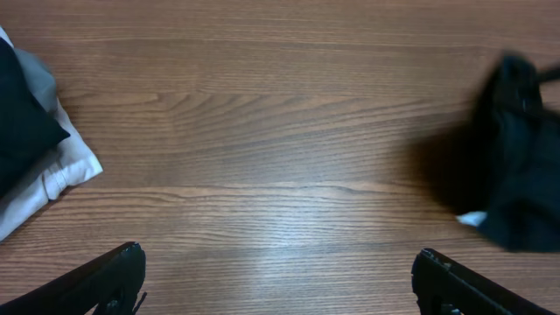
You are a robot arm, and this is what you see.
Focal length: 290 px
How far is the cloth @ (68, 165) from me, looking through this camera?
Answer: about 28.8 centimetres
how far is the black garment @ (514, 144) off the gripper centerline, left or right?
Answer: right: 20.0 centimetres
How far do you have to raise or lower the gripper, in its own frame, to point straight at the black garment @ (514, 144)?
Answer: down: 2.4 centimetres
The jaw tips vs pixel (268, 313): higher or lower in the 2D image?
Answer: higher
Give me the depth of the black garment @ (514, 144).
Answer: about 24.1 centimetres
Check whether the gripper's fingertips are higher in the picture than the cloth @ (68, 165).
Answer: no
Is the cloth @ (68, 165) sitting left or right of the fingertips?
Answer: left
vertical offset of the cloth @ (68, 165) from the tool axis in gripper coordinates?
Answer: down: 6.1 centimetres
